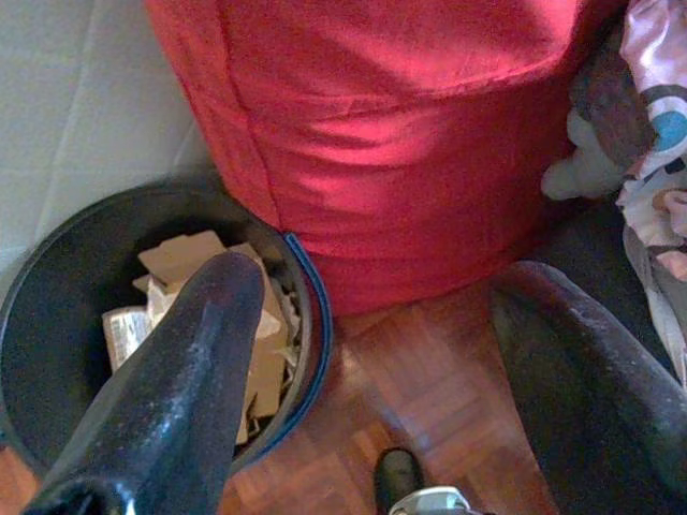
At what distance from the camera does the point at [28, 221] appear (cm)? 40.4 cm.
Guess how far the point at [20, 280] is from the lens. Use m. 0.421 m.
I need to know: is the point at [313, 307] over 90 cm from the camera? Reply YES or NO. NO.
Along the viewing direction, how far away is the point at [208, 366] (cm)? 6.6 cm.
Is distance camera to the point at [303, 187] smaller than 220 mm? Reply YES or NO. NO.
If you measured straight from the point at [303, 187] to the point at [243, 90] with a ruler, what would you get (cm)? 12.0 cm.
